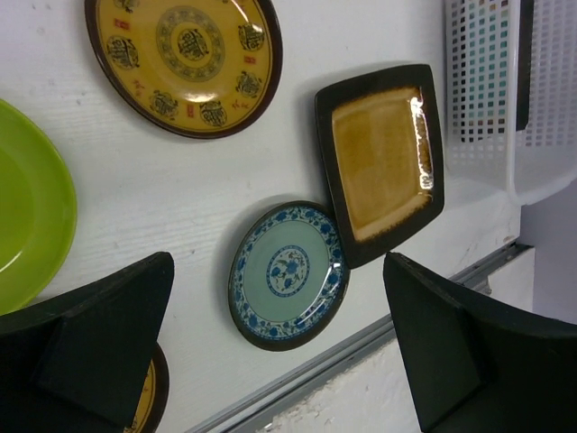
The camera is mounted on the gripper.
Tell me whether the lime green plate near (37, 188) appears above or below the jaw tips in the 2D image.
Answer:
above
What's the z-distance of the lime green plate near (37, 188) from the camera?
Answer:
approx. 22.0cm
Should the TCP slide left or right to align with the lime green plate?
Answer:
left
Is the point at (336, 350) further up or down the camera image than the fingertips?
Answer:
down
